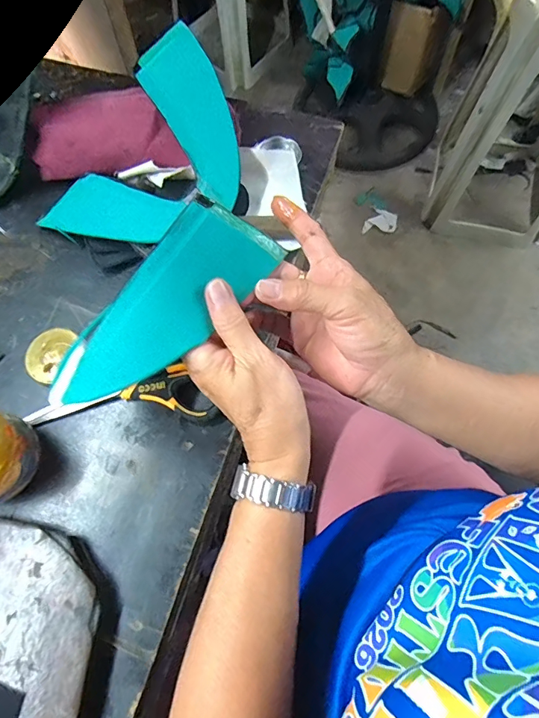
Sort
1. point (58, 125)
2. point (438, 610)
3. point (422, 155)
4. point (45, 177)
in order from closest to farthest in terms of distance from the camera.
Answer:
1. point (438, 610)
2. point (58, 125)
3. point (45, 177)
4. point (422, 155)

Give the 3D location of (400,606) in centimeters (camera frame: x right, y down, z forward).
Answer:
(7.3, 13.7, 24.0)

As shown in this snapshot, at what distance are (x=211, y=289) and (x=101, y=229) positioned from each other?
0.691ft

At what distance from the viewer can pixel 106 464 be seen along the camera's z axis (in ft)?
1.216

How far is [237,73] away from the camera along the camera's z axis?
1546mm

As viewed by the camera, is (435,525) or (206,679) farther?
(435,525)

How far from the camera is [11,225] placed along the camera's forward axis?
46.0 centimetres

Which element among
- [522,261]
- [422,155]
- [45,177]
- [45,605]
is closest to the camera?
[45,605]

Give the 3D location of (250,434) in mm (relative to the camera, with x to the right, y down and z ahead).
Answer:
(-12, 47, 274)

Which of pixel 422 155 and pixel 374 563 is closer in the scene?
pixel 374 563

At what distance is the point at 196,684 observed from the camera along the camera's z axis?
24.2cm

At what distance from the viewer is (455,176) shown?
3.945ft

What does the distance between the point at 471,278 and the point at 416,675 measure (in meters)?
1.219

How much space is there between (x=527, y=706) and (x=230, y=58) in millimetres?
1811

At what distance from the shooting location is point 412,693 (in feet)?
0.632

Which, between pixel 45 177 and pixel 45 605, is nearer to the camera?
pixel 45 605

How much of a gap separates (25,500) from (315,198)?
40.2cm

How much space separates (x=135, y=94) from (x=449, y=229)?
111.4cm

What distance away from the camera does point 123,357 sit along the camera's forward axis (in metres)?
0.263

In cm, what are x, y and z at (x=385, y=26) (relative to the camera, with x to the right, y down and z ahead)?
(34.4, -98.6, 128.4)

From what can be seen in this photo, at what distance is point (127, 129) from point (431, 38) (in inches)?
52.23

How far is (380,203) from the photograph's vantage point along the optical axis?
1372 millimetres

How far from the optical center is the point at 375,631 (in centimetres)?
24.4
